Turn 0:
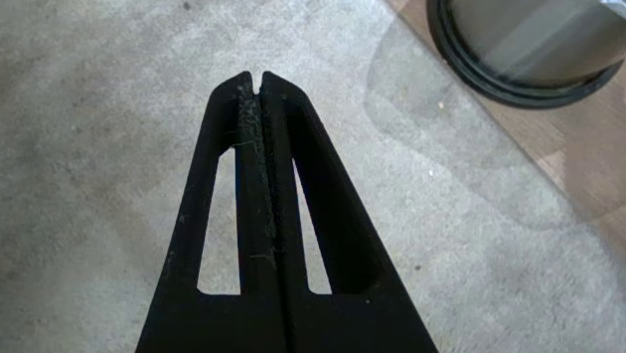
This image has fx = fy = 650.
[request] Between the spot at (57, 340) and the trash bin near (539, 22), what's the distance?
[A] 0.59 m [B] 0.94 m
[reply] A
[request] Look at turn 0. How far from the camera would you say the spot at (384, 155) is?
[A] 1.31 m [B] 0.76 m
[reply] B
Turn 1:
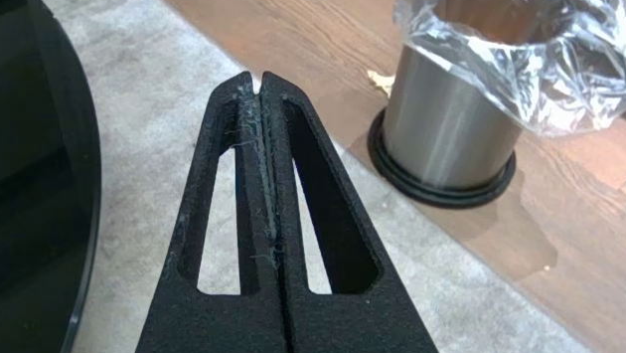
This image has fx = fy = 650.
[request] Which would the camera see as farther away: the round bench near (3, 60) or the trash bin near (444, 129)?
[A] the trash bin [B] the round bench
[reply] A
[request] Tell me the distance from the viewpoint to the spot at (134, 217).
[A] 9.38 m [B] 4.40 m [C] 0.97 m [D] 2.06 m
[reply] C
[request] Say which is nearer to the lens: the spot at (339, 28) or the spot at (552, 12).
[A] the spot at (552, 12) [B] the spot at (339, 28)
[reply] A
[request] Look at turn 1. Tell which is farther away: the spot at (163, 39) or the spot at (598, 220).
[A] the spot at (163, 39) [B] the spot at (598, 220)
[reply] A
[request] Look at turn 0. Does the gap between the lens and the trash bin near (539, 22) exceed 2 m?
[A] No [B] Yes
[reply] A
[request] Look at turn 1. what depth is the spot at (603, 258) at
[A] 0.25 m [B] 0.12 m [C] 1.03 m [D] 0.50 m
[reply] C
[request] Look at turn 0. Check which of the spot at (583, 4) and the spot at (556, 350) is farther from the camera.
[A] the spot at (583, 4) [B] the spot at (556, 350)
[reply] B
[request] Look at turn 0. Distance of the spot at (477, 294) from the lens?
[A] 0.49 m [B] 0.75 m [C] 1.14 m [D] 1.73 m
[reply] B
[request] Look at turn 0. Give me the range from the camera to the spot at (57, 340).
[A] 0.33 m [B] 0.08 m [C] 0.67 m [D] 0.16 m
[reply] C
